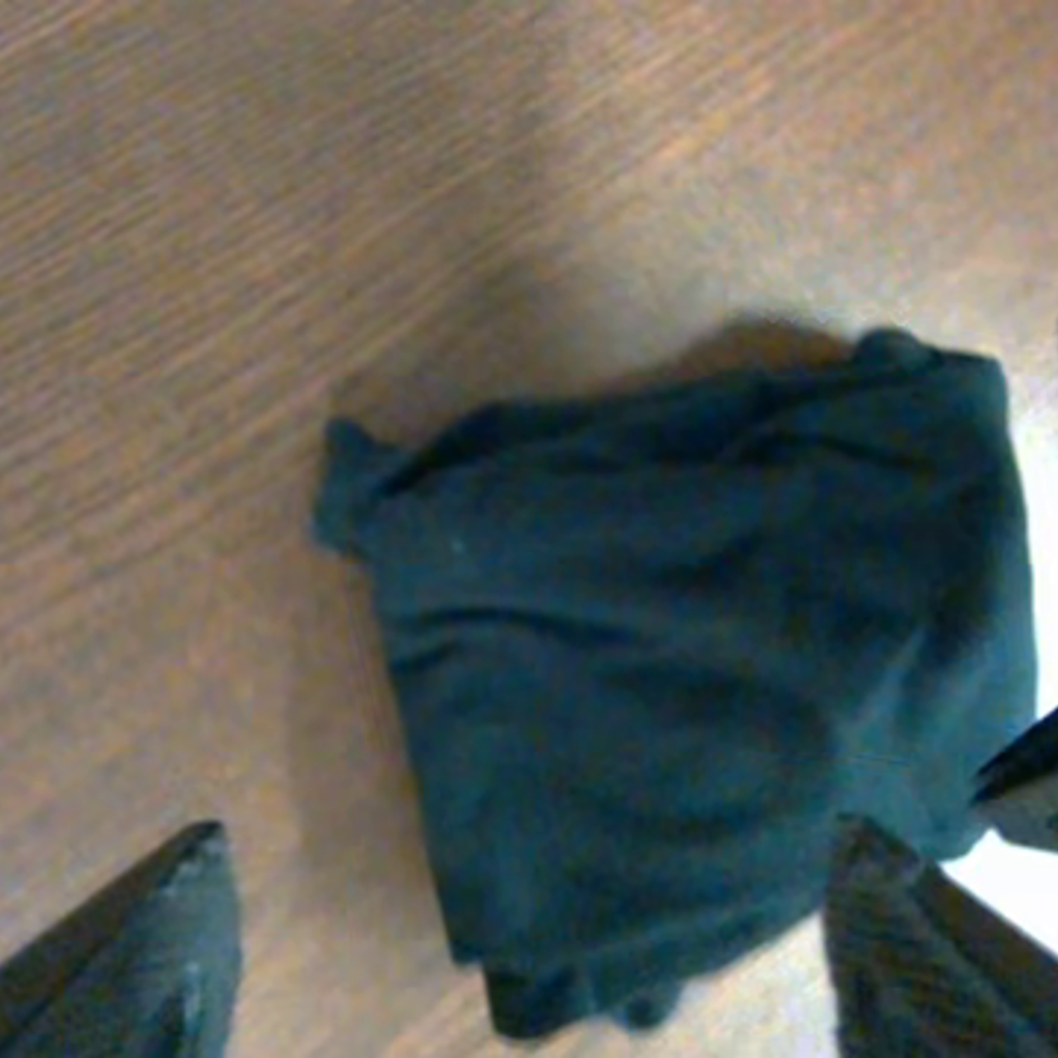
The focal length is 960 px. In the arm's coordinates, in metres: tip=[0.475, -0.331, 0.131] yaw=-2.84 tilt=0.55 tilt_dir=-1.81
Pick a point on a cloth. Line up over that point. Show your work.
Cloth: pixel (700, 571)
Where the gripper would land: (358, 672)
Error right in the image ≈ 0.076 m
Error up in the image ≈ 0.026 m
Image right, in the arm's axes = (cos(yaw), sin(yaw)) = (cos(-2.84), sin(-2.84)) = (-0.955, -0.297)
Image up, in the arm's axes = (-sin(yaw), cos(yaw)) = (0.297, -0.955)
Move = error right × image right + error up × image up = 0.076 × (-0.955, -0.297) + 0.026 × (0.297, -0.955) = (-0.065, -0.047) m
Goal = tip + move = (0.475, -0.331) + (-0.065, -0.047) = (0.410, -0.378) m
Length of the move = √((-0.065)² + (-0.047)²) = 0.080 m
Lined up already (within 0.02 m)? 0.080 ≥ 0.02, so no
